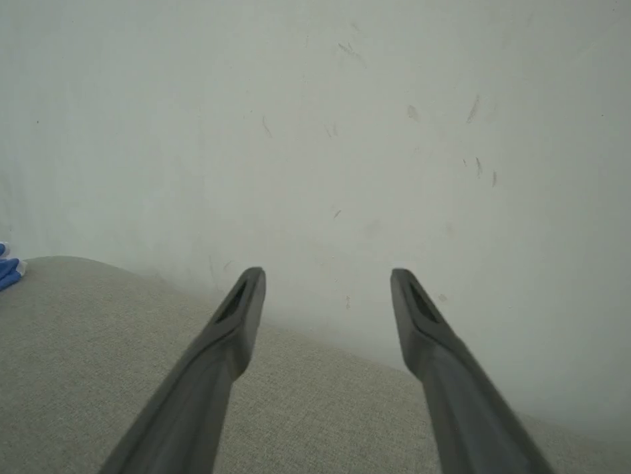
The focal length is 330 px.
Along the camera's viewing axis, the surface at (240, 312) is 86 millimeters out.
The surface at (352, 46) and the pale wall near (371, 129) are 90 millimeters apart.
In this image, the depth of the pale wall near (371, 129) is roughly 373 millimeters.
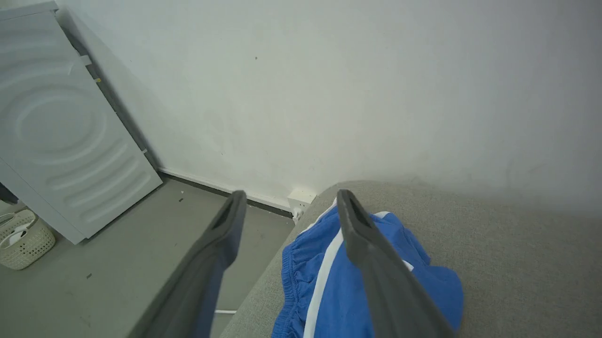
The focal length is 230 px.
Along the camera's viewing axis, the white appliance near (60, 131) is 801 millimeters out.
The garment near (298, 268) and the wall socket near (301, 196) are 480 millimeters apart.
In this image, the depth of the garment near (298, 268) is roughly 305 millimeters.
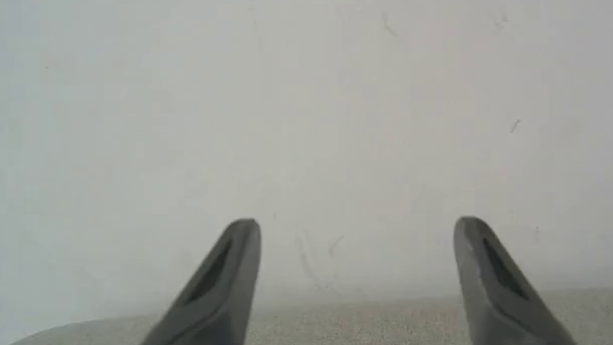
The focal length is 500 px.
Along the camera's viewing axis, the surface at (272, 68) is 473 millimeters out.
The surface at (14, 142) and the surface at (421, 7) are 434 millimeters apart.
In this image, the depth of the surface at (603, 0) is roughly 399 millimeters.
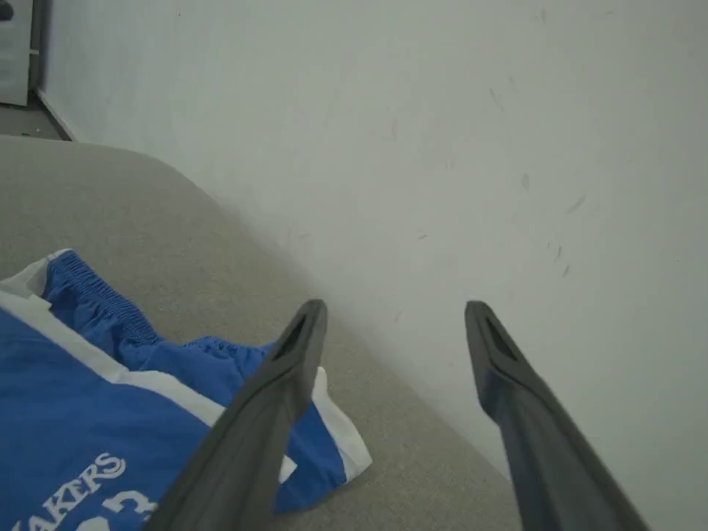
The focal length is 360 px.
Along the camera's viewing axis, the shorts near (66, 412) is 216 millimeters out.
The surface at (649, 119) and the shorts near (66, 412) are 497 millimeters apart.
In this image, the depth of the surface at (362, 52) is roughly 508 millimeters.
